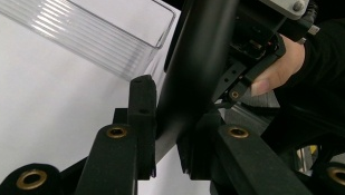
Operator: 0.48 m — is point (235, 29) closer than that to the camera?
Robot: Yes.
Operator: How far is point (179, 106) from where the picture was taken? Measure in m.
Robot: ~0.078 m.
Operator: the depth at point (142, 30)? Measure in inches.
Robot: ~16.2 in.
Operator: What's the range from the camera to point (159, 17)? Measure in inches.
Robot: ~18.0 in.
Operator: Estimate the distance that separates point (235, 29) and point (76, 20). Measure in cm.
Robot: ~24.9 cm.
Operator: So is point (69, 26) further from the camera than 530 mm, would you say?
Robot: No.
